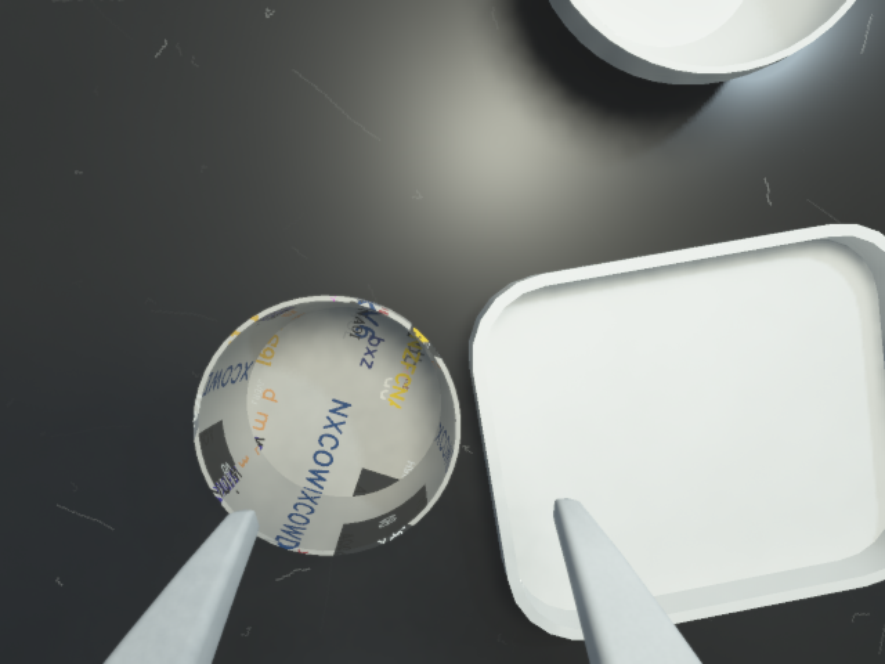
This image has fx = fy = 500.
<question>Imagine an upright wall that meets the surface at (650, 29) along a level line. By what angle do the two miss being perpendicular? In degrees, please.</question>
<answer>0</answer>
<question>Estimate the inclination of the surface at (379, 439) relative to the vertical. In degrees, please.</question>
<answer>90</answer>
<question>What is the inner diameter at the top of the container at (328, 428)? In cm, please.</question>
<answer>8.1</answer>
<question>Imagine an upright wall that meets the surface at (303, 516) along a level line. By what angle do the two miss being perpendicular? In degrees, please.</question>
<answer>85</answer>
